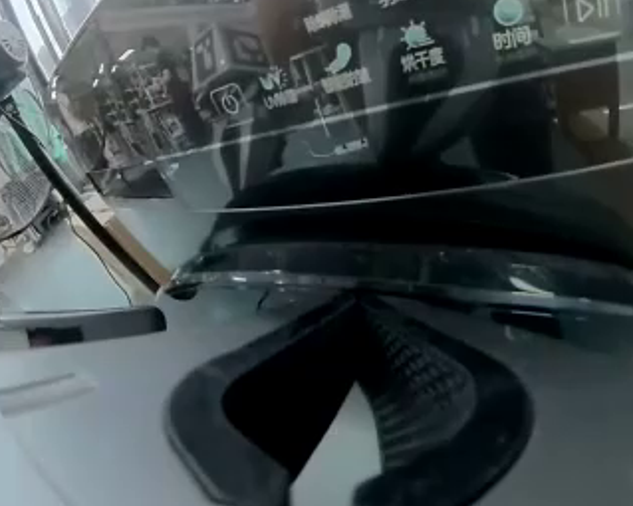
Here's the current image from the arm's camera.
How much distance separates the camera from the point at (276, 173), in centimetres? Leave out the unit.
15.3
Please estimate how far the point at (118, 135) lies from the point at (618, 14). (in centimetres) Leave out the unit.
28.2
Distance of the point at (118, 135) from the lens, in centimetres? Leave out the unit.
19.2
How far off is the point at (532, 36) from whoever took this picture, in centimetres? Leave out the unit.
5.9
